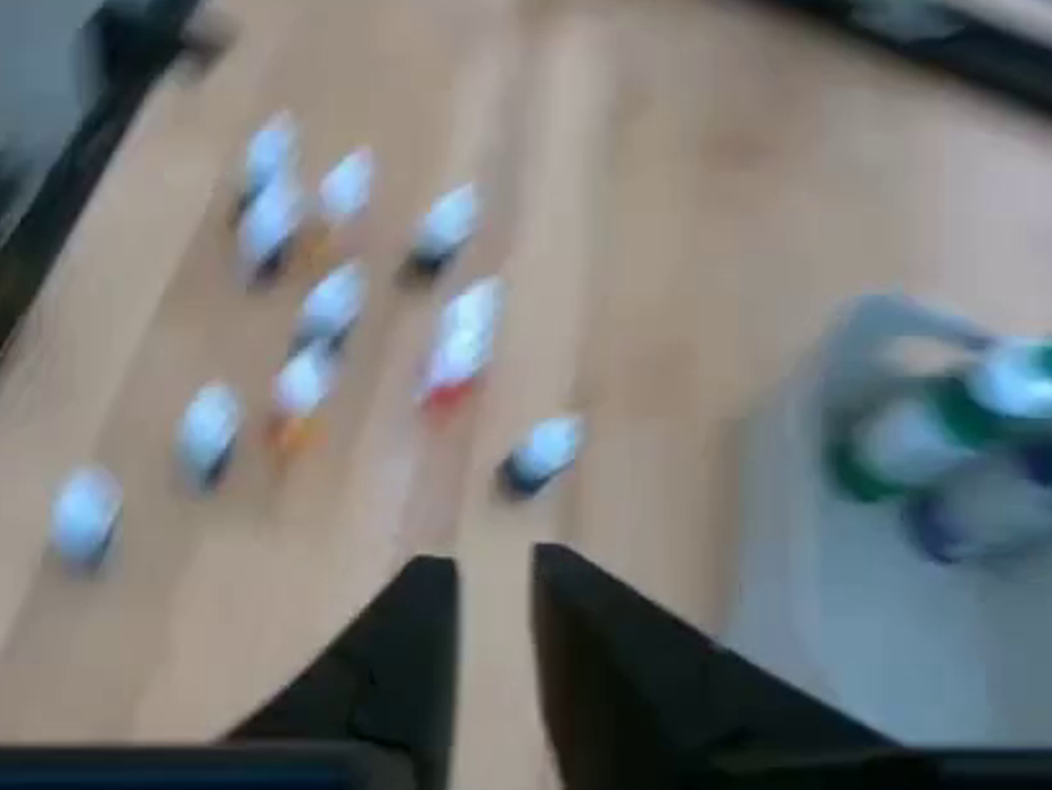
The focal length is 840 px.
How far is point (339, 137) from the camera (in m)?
0.408
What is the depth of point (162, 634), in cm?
28.0
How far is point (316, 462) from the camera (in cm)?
32.4
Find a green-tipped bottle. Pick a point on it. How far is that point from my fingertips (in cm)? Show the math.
Where the fingertips would meet: at (496, 575), depth ≈ 10.9 cm
Green-tipped bottle: at (989, 401), depth ≈ 31.0 cm
Forward = object depth − fingertip depth = 31.0 − 10.9 = 20.1 cm
Right of the fingertips ≈ 20.4 cm
Down from the fingertips ≈ -3.0 cm
Total distance = √(forward² + right² + down²) = √(20.1² + 20.4² + (-3.0)²) = 28.8 cm
